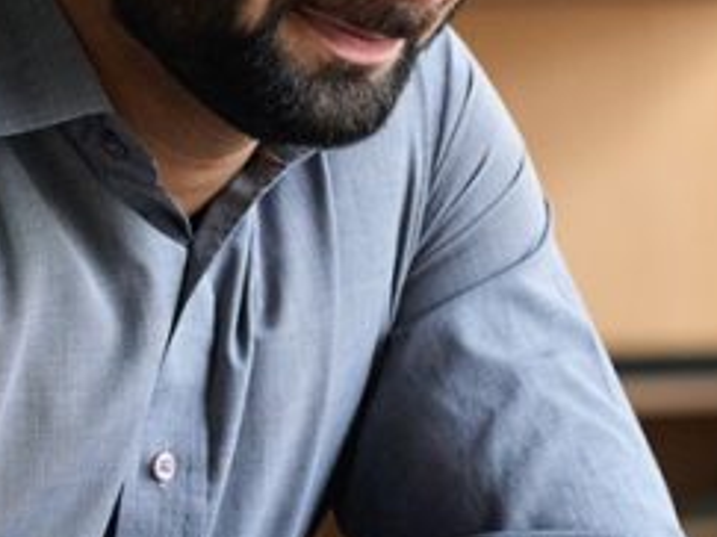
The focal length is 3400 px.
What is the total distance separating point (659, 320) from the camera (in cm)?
467

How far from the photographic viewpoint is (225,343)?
173cm

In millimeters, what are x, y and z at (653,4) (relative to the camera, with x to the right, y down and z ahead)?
(408, -365, 4699)

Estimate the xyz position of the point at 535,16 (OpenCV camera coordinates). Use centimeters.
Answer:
(24, -35, 469)

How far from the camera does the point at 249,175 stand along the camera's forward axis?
68.6 inches

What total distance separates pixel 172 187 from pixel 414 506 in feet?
0.72

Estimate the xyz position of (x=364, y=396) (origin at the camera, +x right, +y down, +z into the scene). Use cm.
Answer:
(0, 7, 184)

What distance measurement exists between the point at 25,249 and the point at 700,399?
2961mm

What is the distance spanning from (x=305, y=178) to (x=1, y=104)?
0.22 m

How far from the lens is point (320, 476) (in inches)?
71.0

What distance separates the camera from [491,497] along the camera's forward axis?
1.76m

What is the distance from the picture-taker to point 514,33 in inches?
185

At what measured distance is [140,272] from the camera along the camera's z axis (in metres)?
1.67

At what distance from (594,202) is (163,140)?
9.80ft

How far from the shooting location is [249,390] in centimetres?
174

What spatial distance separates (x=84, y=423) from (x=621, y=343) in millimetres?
3039

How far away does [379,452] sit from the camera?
1.82 meters

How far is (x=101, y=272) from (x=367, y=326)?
0.20 meters
